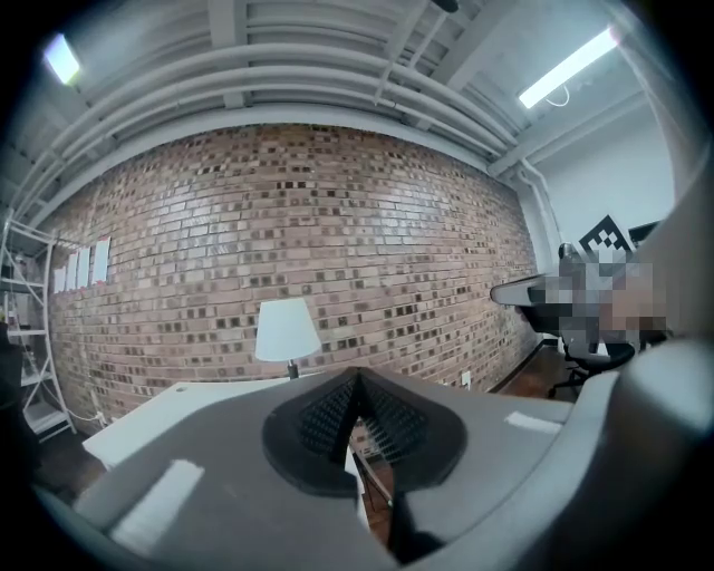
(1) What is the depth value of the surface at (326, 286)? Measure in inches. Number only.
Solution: 33.4
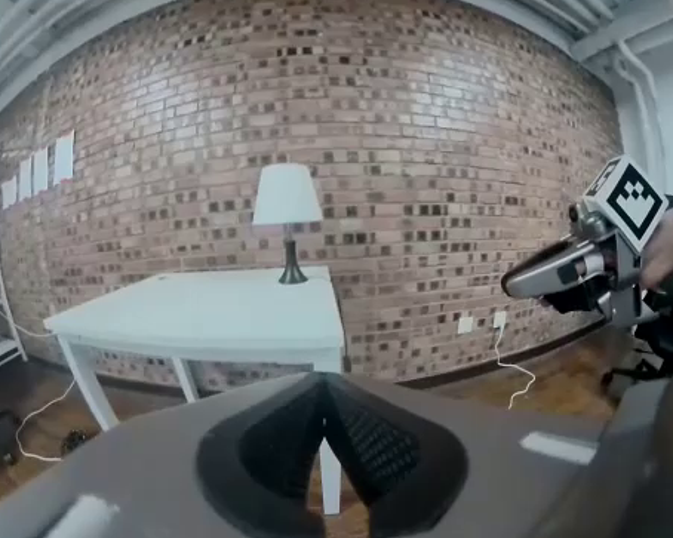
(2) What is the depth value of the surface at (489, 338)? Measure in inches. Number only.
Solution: 46.7
